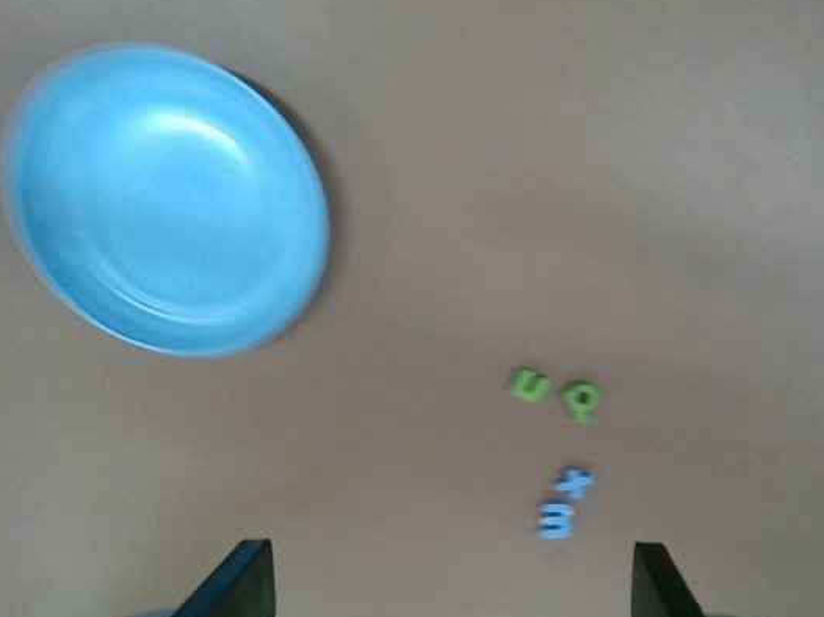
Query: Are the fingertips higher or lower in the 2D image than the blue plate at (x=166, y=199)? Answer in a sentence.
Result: The fingertips are lower in the 2D image.
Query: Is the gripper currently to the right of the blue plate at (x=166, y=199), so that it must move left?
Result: Yes.
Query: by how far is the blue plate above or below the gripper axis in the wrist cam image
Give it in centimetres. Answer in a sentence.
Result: Nudge it 14.0 cm up.
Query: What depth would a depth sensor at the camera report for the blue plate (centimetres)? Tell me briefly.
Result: Roughly 41.3 cm from the viewpoint.
